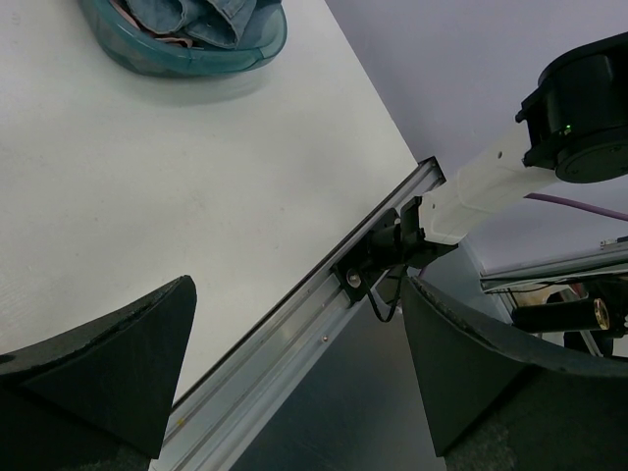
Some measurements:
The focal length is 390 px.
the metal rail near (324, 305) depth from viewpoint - 0.54 metres.
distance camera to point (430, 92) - 0.77 metres.
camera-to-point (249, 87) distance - 0.56 metres.
